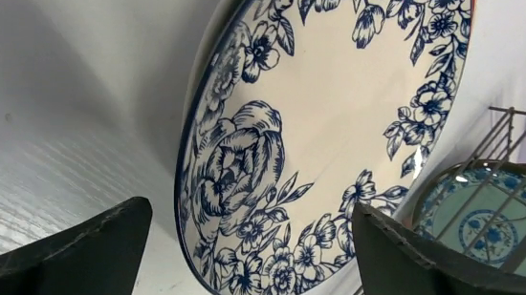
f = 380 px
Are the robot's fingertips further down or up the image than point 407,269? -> Up
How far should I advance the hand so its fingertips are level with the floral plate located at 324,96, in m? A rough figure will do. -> 0.09 m
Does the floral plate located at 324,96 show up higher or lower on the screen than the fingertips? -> Higher
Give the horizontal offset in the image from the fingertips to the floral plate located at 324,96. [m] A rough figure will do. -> Right: 0.04 m
